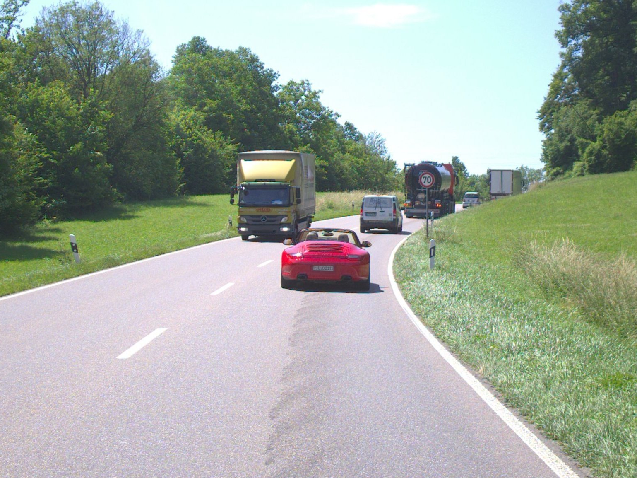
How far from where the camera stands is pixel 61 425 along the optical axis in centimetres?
1044

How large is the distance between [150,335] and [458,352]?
165 inches

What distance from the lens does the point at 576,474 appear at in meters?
8.70

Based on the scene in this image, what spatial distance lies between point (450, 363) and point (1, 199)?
58005mm

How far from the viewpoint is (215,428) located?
10435 mm

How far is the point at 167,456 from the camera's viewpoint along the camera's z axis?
30.1 ft

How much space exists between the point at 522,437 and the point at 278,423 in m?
1.84

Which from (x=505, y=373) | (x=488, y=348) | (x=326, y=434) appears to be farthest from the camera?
(x=488, y=348)

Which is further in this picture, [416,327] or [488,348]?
[416,327]

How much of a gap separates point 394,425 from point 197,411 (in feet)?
5.38

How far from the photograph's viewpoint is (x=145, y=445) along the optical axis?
9681mm

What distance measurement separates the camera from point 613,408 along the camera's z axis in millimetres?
10419

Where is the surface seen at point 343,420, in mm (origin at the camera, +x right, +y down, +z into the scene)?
(190, 1382, 10885)

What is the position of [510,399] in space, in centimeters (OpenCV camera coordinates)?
(167, 139, 1236)

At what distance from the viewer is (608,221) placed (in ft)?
221

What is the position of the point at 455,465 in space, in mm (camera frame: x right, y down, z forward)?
(873, 1427, 9018)

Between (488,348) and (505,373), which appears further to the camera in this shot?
(488,348)

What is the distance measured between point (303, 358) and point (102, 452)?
6498 mm

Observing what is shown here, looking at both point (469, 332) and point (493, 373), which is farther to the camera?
point (469, 332)

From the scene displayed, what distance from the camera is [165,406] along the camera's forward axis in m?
11.6

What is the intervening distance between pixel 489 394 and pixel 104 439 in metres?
4.19

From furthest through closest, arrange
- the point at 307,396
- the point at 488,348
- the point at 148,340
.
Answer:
the point at 148,340 > the point at 488,348 > the point at 307,396

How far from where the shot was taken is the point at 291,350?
16627mm
